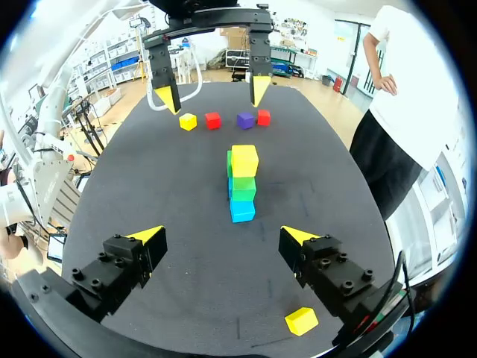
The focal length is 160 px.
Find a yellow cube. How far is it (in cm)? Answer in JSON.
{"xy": [244, 154], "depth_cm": 19.5}
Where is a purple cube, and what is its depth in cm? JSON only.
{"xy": [246, 119], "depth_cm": 35.6}
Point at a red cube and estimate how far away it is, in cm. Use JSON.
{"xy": [212, 118], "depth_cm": 35.7}
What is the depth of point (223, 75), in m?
2.886
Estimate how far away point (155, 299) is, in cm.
14.6
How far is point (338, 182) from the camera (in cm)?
27.7
